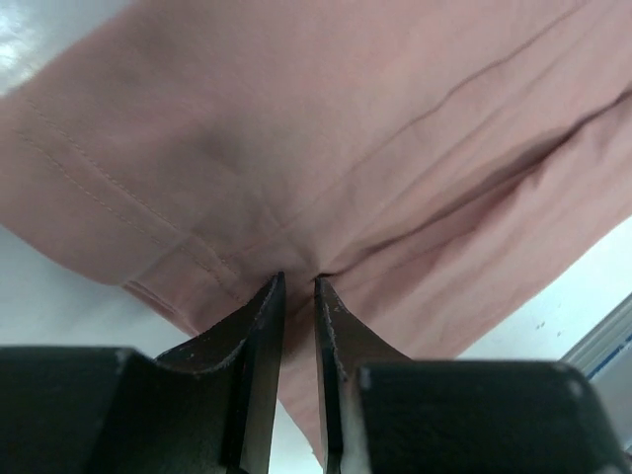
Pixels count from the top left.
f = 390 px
(1) Please identify which of the surface at (239, 360) and the t-shirt located at (326, 128) is nearest the camera.
Solution: surface at (239, 360)
(2) How far does the camera sit from the surface at (226, 287) (cm)?
Solution: 14.1
(3) What's the depth to the surface at (215, 218) (cm)?
Solution: 12.6
(4) Can you measure the surface at (239, 360) to the t-shirt located at (326, 128) (cm)?
Solution: 8.4
